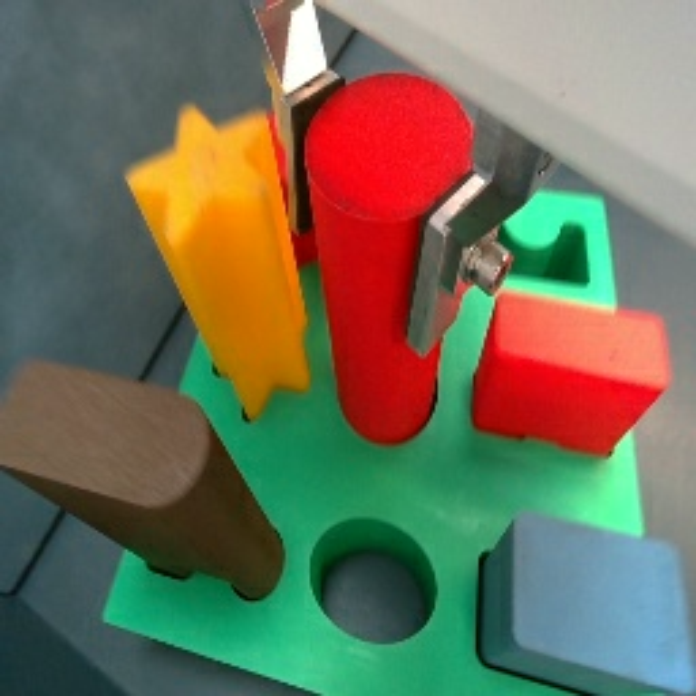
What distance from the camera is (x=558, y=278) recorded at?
0.286 m

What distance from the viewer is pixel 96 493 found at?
0.353 ft

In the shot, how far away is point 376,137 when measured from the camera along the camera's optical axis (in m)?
0.132

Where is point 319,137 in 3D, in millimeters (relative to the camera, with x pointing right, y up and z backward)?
(-6, 50, -133)

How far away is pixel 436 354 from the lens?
18.3 cm

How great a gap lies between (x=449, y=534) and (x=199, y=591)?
0.114 metres

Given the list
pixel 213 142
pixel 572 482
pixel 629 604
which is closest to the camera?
pixel 629 604

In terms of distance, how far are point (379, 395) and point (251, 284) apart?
64 millimetres

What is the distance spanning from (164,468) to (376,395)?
9.8cm

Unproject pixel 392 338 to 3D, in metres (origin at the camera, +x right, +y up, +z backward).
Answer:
(0.019, 0.003, -0.155)

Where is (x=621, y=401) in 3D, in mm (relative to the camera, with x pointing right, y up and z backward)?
(112, -15, -168)

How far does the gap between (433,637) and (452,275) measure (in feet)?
0.398

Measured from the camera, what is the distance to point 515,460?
202 millimetres

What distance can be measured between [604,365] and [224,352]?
0.505 ft

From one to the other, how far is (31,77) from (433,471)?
30.7 cm

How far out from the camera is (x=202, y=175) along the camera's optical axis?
0.150 m

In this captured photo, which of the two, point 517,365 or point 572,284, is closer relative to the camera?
point 517,365

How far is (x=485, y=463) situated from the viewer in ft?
0.666

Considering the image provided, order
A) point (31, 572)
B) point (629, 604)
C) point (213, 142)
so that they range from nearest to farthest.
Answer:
point (629, 604) → point (213, 142) → point (31, 572)

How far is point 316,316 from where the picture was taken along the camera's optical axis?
0.806 ft

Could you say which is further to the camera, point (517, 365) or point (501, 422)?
point (501, 422)

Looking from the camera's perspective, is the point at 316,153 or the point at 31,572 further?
the point at 31,572

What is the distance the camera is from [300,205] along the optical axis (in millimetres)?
161
